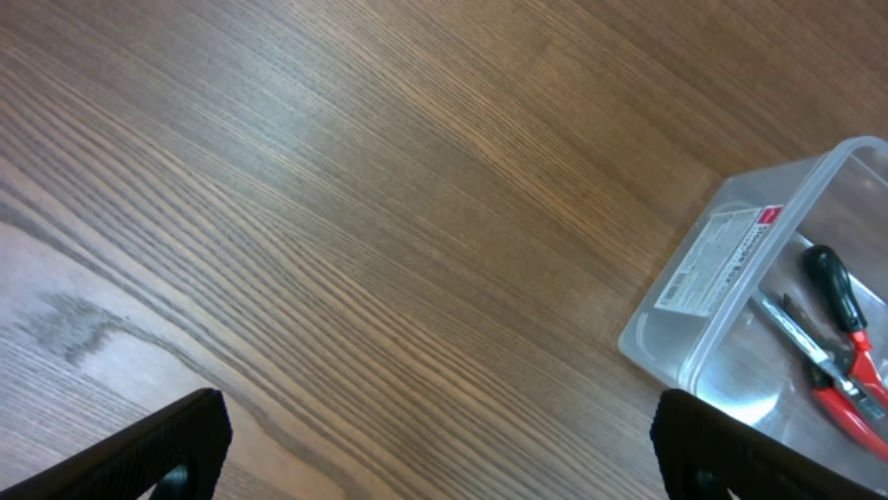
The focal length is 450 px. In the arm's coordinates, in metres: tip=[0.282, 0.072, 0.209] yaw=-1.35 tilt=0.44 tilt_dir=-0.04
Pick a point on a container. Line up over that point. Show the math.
Container: pixel (698, 338)
Spot straight below the gripper: (403, 289)
Error right in the picture ~ 0.158 m
Error up in the picture ~ -0.018 m
Picture right, in the arm's axes = (cos(yaw), sin(yaw)) = (cos(-1.35), sin(-1.35)) = (0.219, -0.976)
Picture up, in the arm's axes = (-sin(yaw), cos(yaw)) = (0.976, 0.219)
Move = error right * picture right + error up * picture up = 0.158 * (0.219, -0.976) + (-0.018) * (0.976, 0.219) = (0.017, -0.158) m
Goal = tip + move = (0.282, 0.072) + (0.017, -0.158) = (0.299, -0.086) m
Length of the move = sqrt(0.017**2 + (-0.158)**2) = 0.159 m
Already lined up (within 0.02 m)? 0.159 >= 0.02, so no
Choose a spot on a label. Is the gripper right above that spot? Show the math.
Label: pixel (736, 229)
Spot straight below the gripper: (403, 289)
Error right in the picture ~ 0.206 m
Error up in the picture ~ 0.043 m
Picture right, in the arm's axes = (cos(yaw), sin(yaw)) = (cos(-1.35), sin(-1.35)) = (0.219, -0.976)
Picture up, in the arm's axes = (-sin(yaw), cos(yaw)) = (0.976, 0.219)
Move = error right * picture right + error up * picture up = 0.206 * (0.219, -0.976) + 0.043 * (0.976, 0.219) = (0.087, -0.192) m
Goal = tip + move = (0.282, 0.072) + (0.087, -0.192) = (0.369, -0.120) m
Length of the move = sqrt(0.087**2 + (-0.192)**2) = 0.211 m
Lined up (within 0.02 m)? 0.211 >= 0.02, so no
